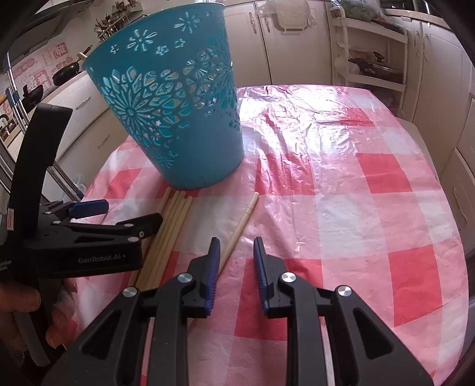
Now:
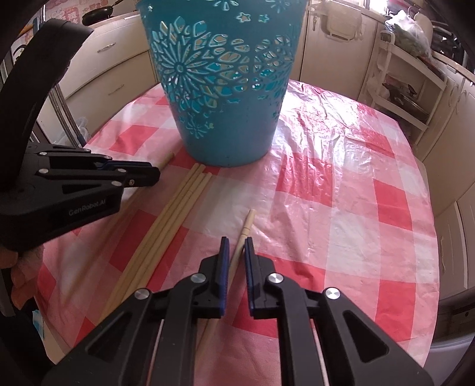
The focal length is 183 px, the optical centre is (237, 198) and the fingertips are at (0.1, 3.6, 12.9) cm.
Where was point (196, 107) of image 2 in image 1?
[156, 140]
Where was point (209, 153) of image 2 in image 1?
[185, 179]
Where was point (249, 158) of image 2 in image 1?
[224, 172]
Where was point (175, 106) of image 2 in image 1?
[141, 145]
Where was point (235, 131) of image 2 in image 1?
[198, 151]
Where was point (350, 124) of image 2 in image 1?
[320, 109]
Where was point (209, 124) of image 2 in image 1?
[173, 152]
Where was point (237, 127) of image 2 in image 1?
[198, 147]
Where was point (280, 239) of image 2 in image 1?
[266, 240]
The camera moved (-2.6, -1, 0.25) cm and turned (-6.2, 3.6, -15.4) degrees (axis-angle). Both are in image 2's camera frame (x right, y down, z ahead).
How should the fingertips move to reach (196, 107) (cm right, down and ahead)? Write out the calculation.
Same point in image 1: (156, 140)
Lens distortion: too large to triangulate
Estimated depth ≈ 11.6 cm
Right of the camera ≈ -2.9 cm
Down from the camera ≈ -6.5 cm
Offset = (right, down, depth) - fingertips = (-2.9, -6.5, 11.6) - (0.1, 3.6, 12.9) = (-3.0, -10.1, -1.3) cm
Would the fingertips close on that exact spot? no
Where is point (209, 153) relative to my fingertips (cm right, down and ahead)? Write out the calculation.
Same point in image 1: (185, 179)
Lens distortion: small
With the camera's turn undone = (185, 179) rotated by (6.2, -3.6, 15.4) degrees = (181, 143)
Parallax in x = 181 - 209 = -28 px
Pixels from centre = 181 - 237 = -56 px
Depth = (focal length · move right - pixels from centre · move ahead) / parallax = (183 · (-2.6) - (-56) · 0.25) / (-28) = (-475.8 - (-14)) / (-28) = -461.8 / (-28) = 16.5 cm
Right of the camera ≈ -2.6 cm
Down from the camera ≈ -4.2 cm
Offset = (right, down, depth) - fingertips = (-2.6, -4.2, 16.5) - (0.1, 3.6, 12.9) = (-2.7, -7.8, 3.6) cm
Would the fingertips close on that exact spot? no
